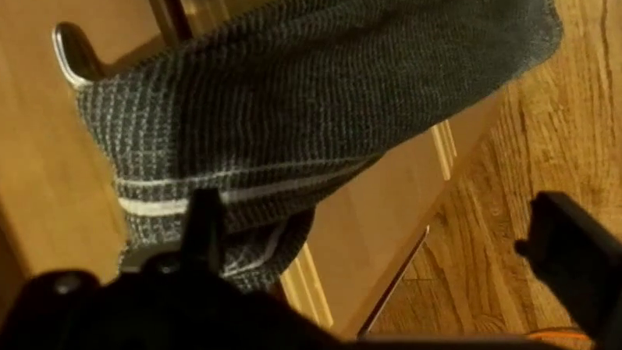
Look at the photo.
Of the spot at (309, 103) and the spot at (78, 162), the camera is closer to the spot at (78, 162).
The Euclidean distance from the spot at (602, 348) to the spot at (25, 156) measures 180 mm.
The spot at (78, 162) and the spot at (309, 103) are 99 mm apart.
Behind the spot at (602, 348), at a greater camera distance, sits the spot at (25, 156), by 104 mm.
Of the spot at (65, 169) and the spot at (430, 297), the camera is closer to the spot at (65, 169).
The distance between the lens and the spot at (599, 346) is 90 mm.
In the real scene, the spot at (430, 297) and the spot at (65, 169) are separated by 1053 mm, point to point.
